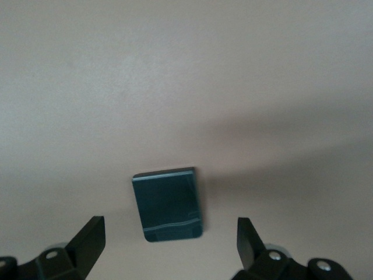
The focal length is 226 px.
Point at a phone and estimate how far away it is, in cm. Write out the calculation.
Pixel: (168, 204)
Edges: (163, 170), (173, 239)
Size in the image = sqrt((173 - 163)^2 + (239 - 170)^2) = 70 px
Physical size: about 8.4 cm
Depth = focal length * physical size / size in the image = 226 * 8.4 / 70 = 27.1 cm
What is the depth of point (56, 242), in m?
0.299
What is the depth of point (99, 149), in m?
0.270
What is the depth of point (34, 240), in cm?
30.2
